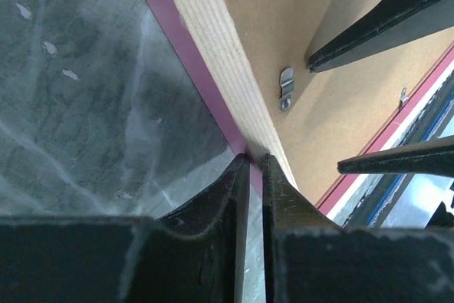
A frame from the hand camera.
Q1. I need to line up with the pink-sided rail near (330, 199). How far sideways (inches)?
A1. Right 2.0 inches

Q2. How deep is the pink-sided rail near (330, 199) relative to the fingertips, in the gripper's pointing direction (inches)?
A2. 1.1 inches

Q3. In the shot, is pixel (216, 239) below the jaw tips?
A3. Yes

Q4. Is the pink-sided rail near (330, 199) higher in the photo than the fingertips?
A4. No

